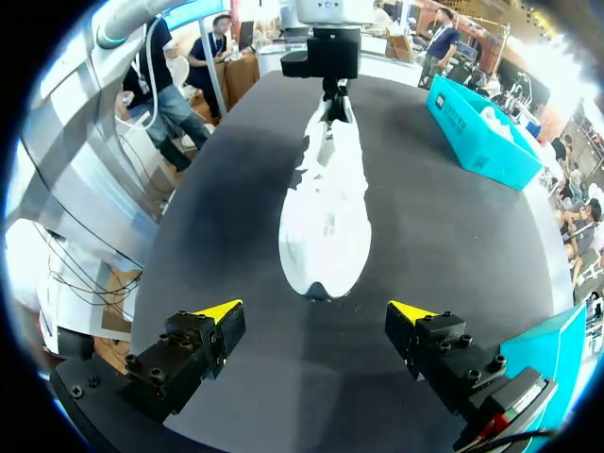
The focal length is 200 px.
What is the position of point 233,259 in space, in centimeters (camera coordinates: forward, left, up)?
(26.9, 11.9, -3.9)

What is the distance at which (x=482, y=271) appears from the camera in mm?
261

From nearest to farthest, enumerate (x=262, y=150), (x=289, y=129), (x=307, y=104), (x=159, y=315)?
(x=159, y=315) < (x=262, y=150) < (x=289, y=129) < (x=307, y=104)

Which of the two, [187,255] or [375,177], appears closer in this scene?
[187,255]

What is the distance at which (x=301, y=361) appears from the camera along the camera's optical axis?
0.208 m

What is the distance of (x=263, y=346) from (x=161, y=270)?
210 mm

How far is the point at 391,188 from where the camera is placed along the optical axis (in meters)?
0.336

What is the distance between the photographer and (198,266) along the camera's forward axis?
0.261 meters

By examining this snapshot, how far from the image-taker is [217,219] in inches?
11.78

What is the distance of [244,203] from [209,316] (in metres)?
0.261

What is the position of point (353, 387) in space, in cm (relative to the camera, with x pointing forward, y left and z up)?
(19.1, -4.8, -19.6)

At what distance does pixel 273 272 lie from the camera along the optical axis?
0.862 ft

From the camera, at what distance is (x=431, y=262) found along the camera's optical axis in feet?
0.888

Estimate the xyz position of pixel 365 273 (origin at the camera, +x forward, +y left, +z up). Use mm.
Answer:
(264, -69, -56)

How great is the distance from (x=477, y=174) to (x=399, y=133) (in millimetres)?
240

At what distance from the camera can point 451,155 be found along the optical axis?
1.322ft

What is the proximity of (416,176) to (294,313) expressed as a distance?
0.339 m

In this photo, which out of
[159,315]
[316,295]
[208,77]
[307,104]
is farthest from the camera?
[208,77]

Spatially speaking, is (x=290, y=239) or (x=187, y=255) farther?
(x=187, y=255)

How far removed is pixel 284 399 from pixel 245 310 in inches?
5.22

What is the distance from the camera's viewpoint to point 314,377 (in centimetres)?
19.8

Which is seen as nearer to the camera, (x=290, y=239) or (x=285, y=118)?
(x=290, y=239)

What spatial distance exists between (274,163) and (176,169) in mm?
1386
